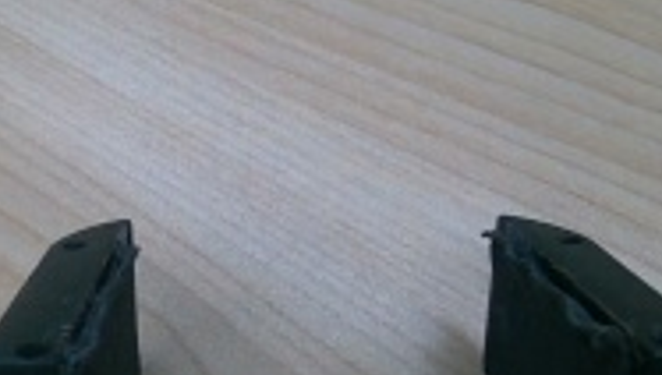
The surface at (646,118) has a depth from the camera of 140 millimetres.
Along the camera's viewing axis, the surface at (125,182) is 123 millimetres out.
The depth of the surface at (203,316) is 111 millimetres.
